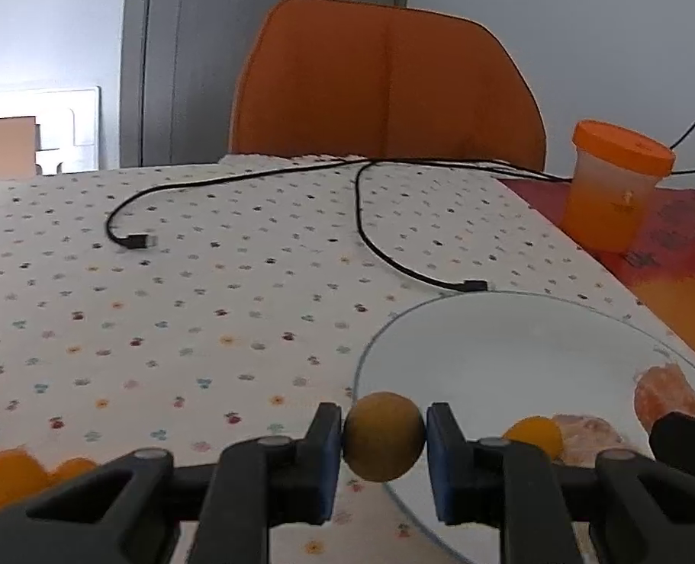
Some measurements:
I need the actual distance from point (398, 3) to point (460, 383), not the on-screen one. 1.695 meters
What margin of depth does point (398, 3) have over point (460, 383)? 1.396 meters
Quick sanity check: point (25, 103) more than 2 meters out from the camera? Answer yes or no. no
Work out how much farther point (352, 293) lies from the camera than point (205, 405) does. 0.105 meters
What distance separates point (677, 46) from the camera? 0.828 meters
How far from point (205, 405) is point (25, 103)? 1.565 meters
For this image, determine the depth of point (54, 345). 0.287 meters
